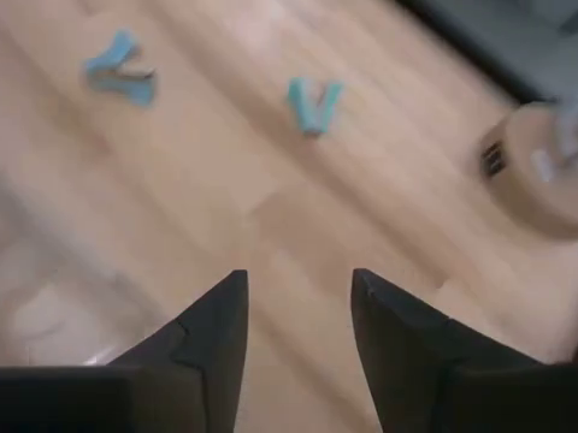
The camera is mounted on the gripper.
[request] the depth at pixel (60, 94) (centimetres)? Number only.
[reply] 31.2
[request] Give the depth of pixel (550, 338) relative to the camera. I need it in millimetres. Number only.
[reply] 342
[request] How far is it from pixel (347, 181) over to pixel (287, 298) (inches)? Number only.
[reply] 4.9
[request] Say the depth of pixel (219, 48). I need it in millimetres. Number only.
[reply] 379
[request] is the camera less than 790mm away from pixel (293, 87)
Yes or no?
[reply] Yes
